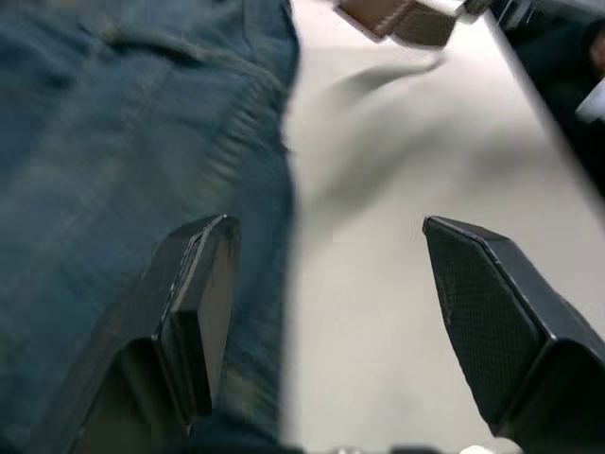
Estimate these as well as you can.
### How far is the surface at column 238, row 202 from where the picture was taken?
0.177 metres

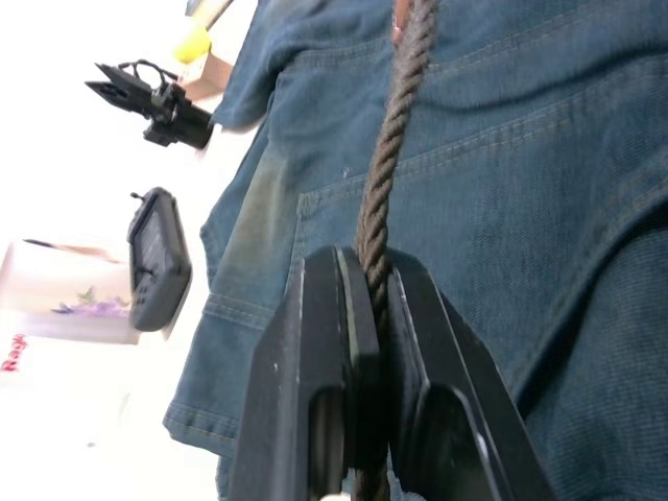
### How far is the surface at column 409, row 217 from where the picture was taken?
0.193 metres

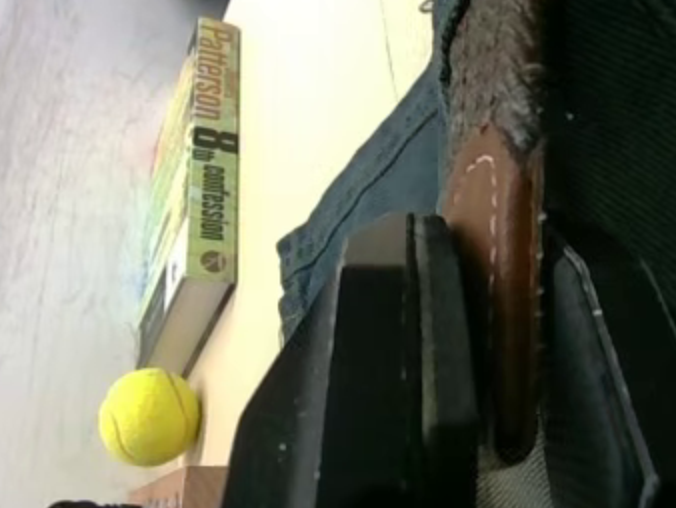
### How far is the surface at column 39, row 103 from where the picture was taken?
0.764 metres

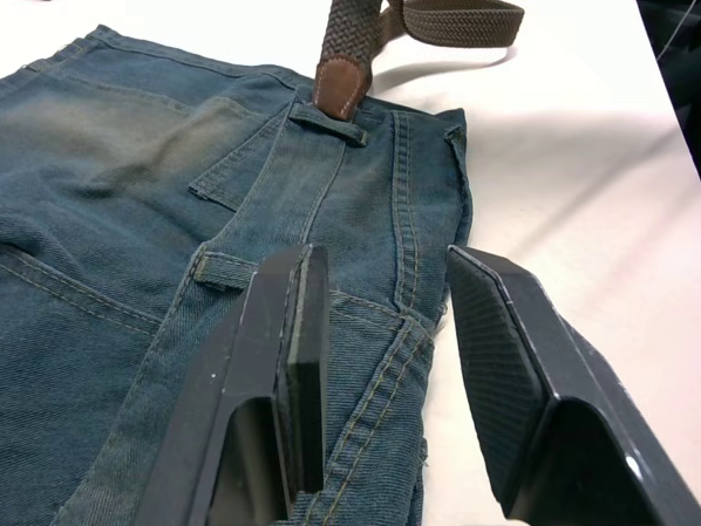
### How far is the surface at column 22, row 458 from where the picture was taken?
0.168 metres

